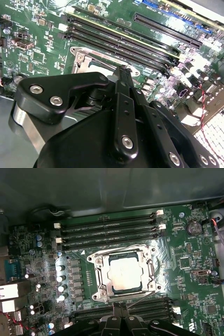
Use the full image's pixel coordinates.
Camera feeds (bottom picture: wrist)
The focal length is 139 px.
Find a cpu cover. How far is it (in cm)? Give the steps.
Pixel: (101, 280)
Opposite edges: (96, 277), (154, 269)
Size in pixels = √((154 − 96)² + (277 − 269)²) = 59 px
True size ≈ 8.4 cm
Distance from the camera = focal length × true size ÷ size in pixels = 139 × 8.4 ÷ 59 = 19.8 cm
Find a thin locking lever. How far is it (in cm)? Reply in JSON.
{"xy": [142, 299], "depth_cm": 20.0}
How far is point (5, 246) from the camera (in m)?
0.17
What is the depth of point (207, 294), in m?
0.20
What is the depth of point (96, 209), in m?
0.20
